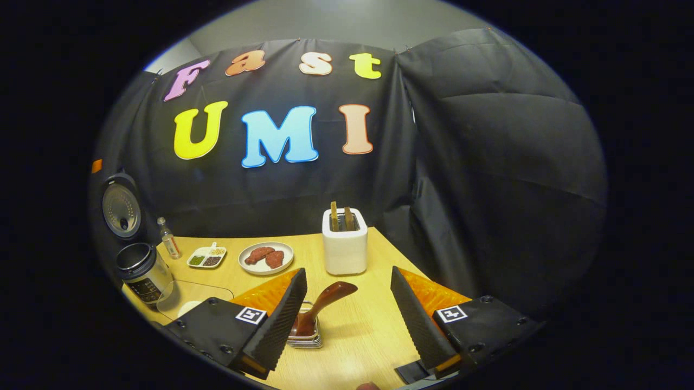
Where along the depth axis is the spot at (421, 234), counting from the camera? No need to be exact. It's 86 centimetres away.
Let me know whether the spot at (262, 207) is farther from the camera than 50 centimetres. yes
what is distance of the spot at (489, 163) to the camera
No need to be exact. Maybe 52 centimetres.
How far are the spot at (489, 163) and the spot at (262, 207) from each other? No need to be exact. Somewhere around 102 centimetres.
